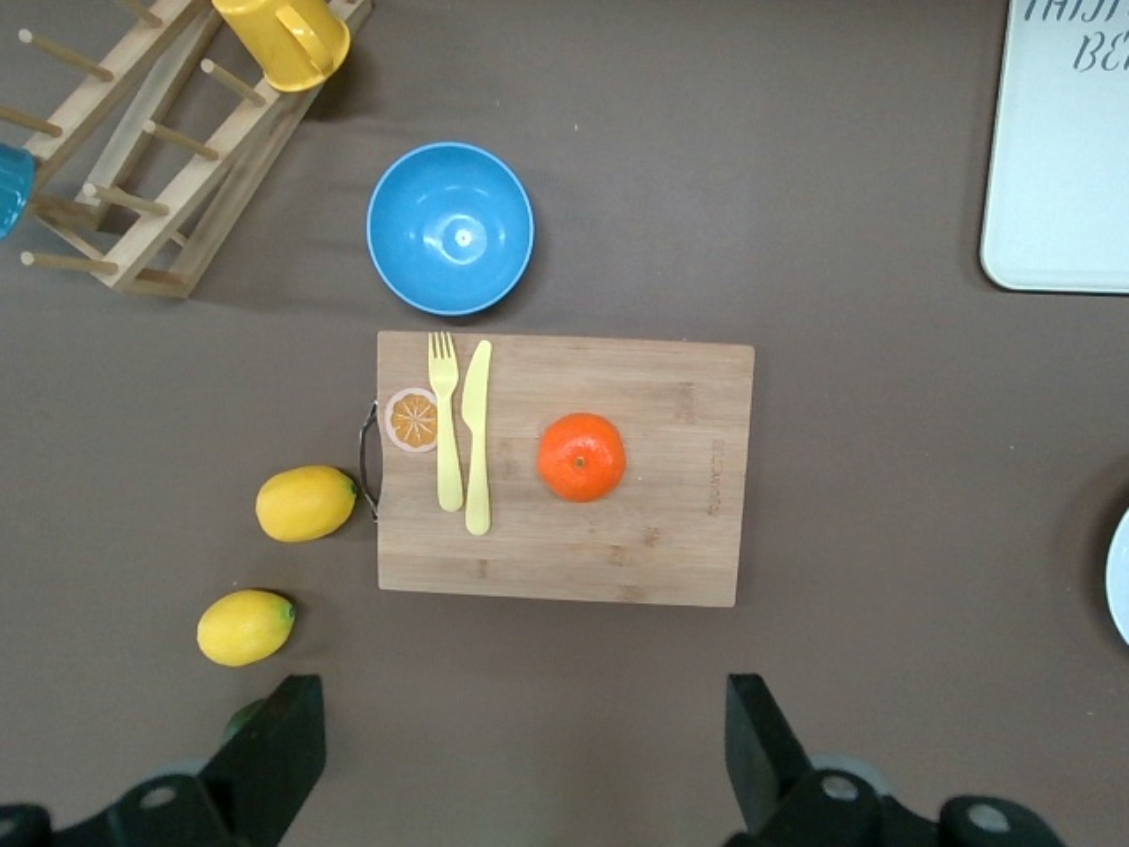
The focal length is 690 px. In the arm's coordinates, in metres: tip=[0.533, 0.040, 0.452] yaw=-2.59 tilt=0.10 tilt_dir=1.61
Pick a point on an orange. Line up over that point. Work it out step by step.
Orange: pixel (583, 459)
Going straight down, the gripper lands at: (582, 419)
Error right in the image ≈ 0.001 m
Error up in the image ≈ -0.029 m
Image right, in the arm's axes = (cos(yaw), sin(yaw)) = (cos(-2.59), sin(-2.59)) = (-0.852, -0.524)
Image up, in the arm's axes = (-sin(yaw), cos(yaw)) = (0.524, -0.852)
Move = error right * image right + error up * image up = 0.001 * (-0.852, -0.524) + (-0.029) * (0.524, -0.852) = (-0.016, 0.024) m
Target = tip + move = (0.533, 0.040) + (-0.016, 0.024) = (0.517, 0.064) m
Distance to move = sqrt((-0.016)^2 + 0.024^2) = 0.029 m
Lined up to begin with (within 0.02 m)? 0.029 >= 0.02, so no
